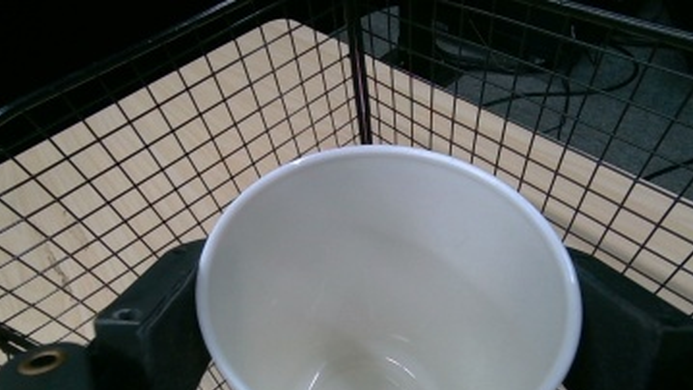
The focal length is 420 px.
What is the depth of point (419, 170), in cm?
8.7
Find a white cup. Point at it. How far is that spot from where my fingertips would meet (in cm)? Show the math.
Where the fingertips would meet: pixel (364, 256), depth ≈ 11.2 cm
White cup: pixel (387, 288), depth ≈ 11.5 cm
Ahead = object depth − fingertip depth = 11.5 − 11.2 = 0.3 cm
Right of the fingertips ≈ 0.6 cm
Down from the fingertips ≈ 0.9 cm
Total distance = √(ahead² + right² + down²) = √(0.3² + 0.6² + 0.9²) = 1.1 cm
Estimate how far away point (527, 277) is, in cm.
8.2
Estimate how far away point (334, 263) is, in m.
0.106
